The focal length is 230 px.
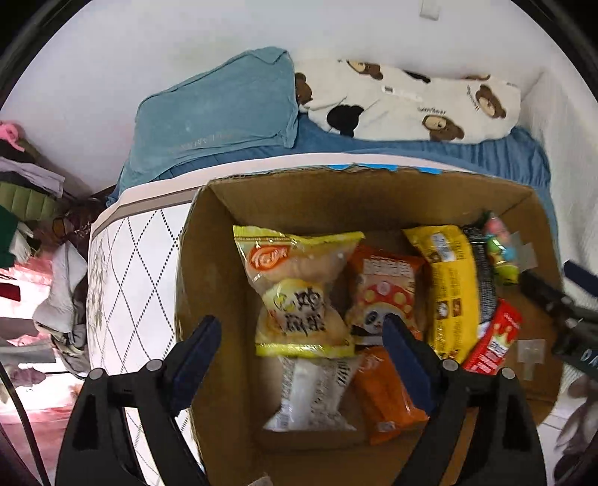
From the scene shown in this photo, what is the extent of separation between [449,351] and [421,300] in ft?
0.200

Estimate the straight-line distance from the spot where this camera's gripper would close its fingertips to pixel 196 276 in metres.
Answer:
0.072

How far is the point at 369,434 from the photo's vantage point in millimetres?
174

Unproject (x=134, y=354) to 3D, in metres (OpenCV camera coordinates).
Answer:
(-0.212, 0.131, 0.212)

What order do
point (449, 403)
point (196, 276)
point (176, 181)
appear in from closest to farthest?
point (449, 403)
point (196, 276)
point (176, 181)

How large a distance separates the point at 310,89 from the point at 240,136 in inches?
11.32

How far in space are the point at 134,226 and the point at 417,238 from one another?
342 millimetres

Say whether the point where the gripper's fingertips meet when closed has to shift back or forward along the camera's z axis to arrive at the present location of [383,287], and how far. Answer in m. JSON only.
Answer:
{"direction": "forward", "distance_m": 0.055}

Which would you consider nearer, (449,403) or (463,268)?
(449,403)

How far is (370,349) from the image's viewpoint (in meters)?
0.195

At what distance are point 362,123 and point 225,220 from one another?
0.671m

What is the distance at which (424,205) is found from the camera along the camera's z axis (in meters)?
0.183

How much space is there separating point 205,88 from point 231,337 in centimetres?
88.2

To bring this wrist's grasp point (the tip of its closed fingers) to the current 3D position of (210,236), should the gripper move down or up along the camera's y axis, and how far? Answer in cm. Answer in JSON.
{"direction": "up", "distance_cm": 4.5}

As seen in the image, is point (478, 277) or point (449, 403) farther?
point (478, 277)

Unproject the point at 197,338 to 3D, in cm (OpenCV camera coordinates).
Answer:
(-4.5, 3.7, 8.6)

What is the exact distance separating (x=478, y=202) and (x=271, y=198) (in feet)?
0.649

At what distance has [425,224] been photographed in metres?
0.220

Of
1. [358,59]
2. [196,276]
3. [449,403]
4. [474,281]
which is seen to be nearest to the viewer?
[449,403]

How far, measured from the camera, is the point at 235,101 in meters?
0.655

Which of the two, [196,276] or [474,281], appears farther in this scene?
[474,281]

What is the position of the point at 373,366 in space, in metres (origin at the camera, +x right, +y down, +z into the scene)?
(0.067, 0.108, 0.190)

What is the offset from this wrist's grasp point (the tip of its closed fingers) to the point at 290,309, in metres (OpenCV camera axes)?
(-0.007, 0.004, 0.018)

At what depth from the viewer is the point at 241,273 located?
21.5 cm

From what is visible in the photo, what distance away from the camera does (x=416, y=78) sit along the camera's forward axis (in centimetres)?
62.3

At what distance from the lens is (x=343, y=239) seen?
150 millimetres

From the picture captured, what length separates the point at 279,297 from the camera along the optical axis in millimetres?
150
